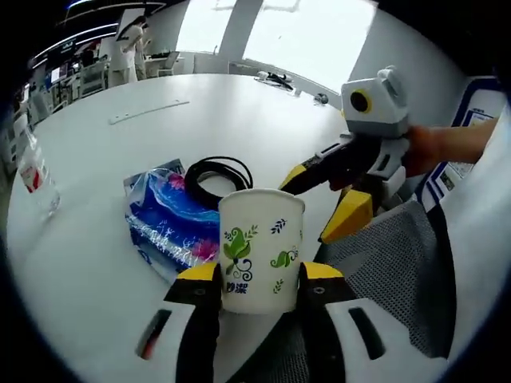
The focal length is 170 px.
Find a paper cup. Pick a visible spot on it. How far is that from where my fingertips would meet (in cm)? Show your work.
Where the fingertips would meet: at (257, 255), depth ≈ 12.4 cm
Paper cup: at (261, 219), depth ≈ 10.2 cm
Forward = object depth - fingertip depth = 10.2 - 12.4 = -2.2 cm
Right of the fingertips ≈ 0.3 cm
Down from the fingertips ≈ -3.2 cm
Straight-line distance = √(forward² + right² + down²) = √((-2.2)² + 0.3² + (-3.2)²) = 3.9 cm
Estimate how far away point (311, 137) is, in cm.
55.5
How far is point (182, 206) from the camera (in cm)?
19.1
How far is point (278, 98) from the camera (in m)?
0.876
